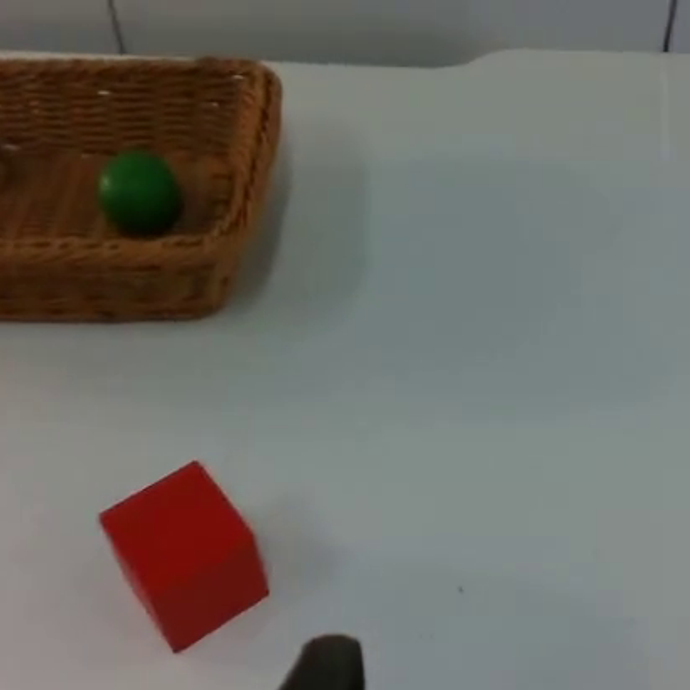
<question>will need to grip the red cube, how wide is it
(in centimeters) Just the number.</question>
<answer>5.0</answer>
<question>How far are the green ball at pixel (138, 185) and the red cube at pixel (183, 545) from each other? (in centimeters) Just the number.</question>
<answer>23.9</answer>
